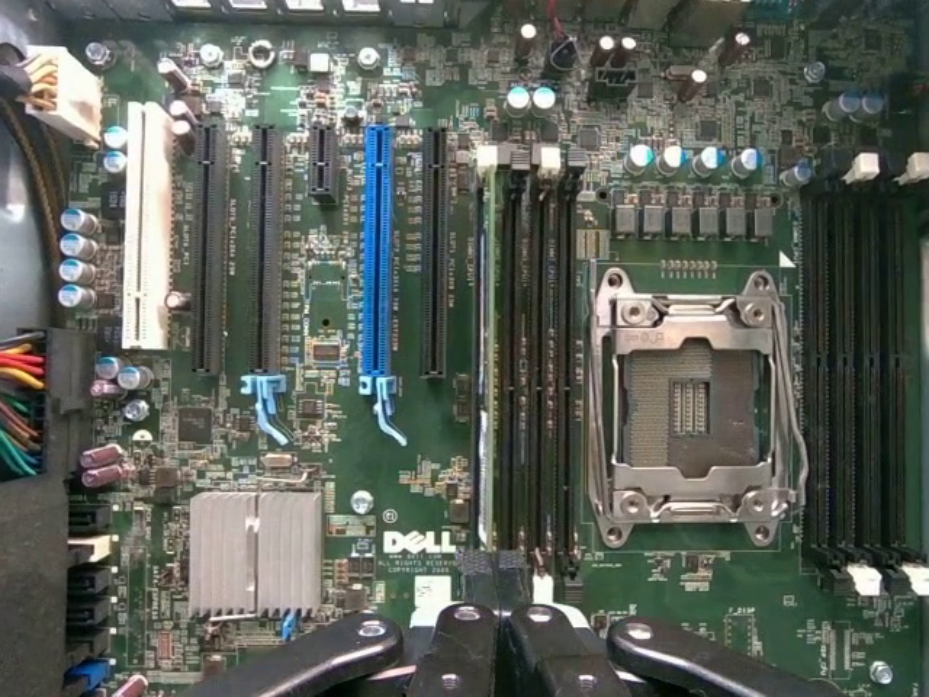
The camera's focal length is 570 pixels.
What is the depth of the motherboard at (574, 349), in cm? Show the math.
Physical span ≈ 31.3 cm
Edges: (97, 349), (918, 349)
Span in pixels = 918 - 97 = 821 px
Depth = focal length · physical span / span in pixels = 570 · 31.3 / 821 = 21.7 cm
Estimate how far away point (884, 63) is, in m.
0.224
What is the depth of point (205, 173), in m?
0.205
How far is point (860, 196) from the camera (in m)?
0.218
